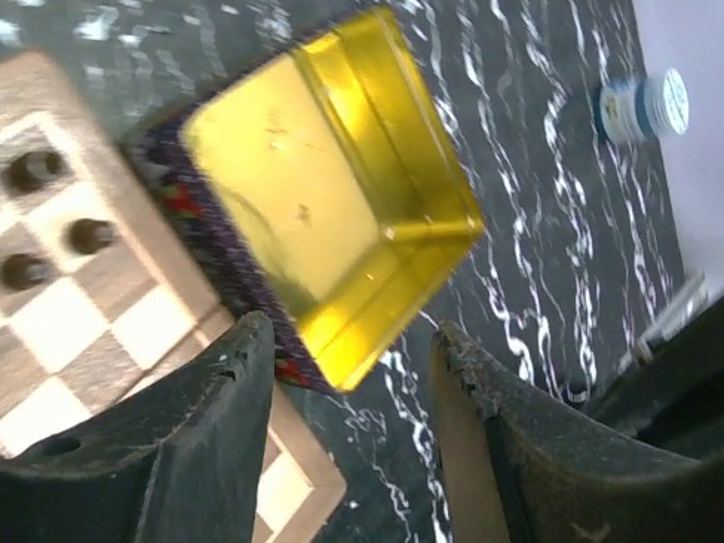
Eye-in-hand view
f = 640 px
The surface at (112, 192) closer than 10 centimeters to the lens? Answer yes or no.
no
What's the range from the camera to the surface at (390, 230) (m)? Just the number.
0.444
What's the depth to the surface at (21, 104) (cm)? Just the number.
26.3
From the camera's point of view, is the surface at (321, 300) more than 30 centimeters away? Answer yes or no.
yes
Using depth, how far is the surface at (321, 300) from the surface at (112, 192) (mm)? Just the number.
152
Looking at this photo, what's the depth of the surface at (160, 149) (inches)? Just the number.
11.5
